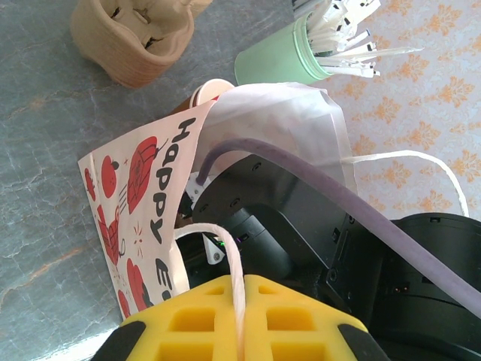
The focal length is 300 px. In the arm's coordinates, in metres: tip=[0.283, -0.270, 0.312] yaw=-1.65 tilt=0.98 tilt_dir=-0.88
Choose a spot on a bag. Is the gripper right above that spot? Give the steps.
Bag: at (143, 195)
Spot straight below the gripper: (30, 252)
Offset right in the image ≈ 0.017 m
Offset up in the image ≈ 0.041 m
Image right, in the arm's axes = (cos(yaw), sin(yaw)) = (cos(-1.65), sin(-1.65)) = (-0.079, -0.997)
Image up, in the arm's axes = (-sin(yaw), cos(yaw)) = (0.997, -0.079)
Move = offset right × image right + offset up × image up = 0.017 × (-0.079, -0.997) + 0.041 × (0.997, -0.079) = (0.040, -0.020) m
Target = tip + move = (0.283, -0.270) + (0.040, -0.020) = (0.323, -0.290) m
Length of the move = √(0.040² + (-0.020)²) = 0.045 m
Lined up (within 0.02 m)? 0.045 ≥ 0.02, so no
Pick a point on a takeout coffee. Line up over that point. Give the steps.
Takeout coffee: at (214, 89)
Spot straight below the gripper: (30, 252)
Offset right in the image ≈ 0.155 m
Offset up in the image ≈ 0.194 m
Image right, in the arm's axes = (cos(yaw), sin(yaw)) = (cos(-1.65), sin(-1.65)) = (-0.079, -0.997)
Image up, in the arm's axes = (-sin(yaw), cos(yaw)) = (0.997, -0.079)
Move = offset right × image right + offset up × image up = 0.155 × (-0.079, -0.997) + 0.194 × (0.997, -0.079) = (0.181, -0.170) m
Target = tip + move = (0.283, -0.270) + (0.181, -0.170) = (0.464, -0.440) m
Length of the move = √(0.181² + (-0.170)²) = 0.248 m
Already lined up (within 0.02 m)? 0.248 ≥ 0.02, so no
